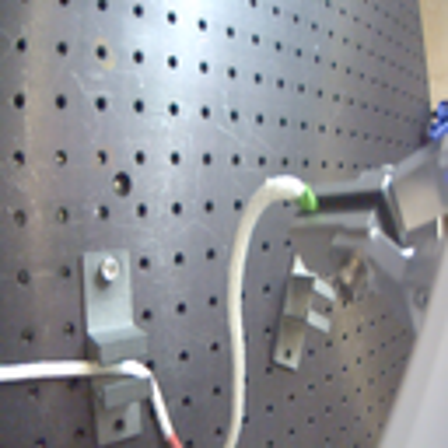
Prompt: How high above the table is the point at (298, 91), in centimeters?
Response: Approximately 0.0 centimetres

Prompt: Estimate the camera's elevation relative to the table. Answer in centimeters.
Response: Approximately 21.3 centimetres

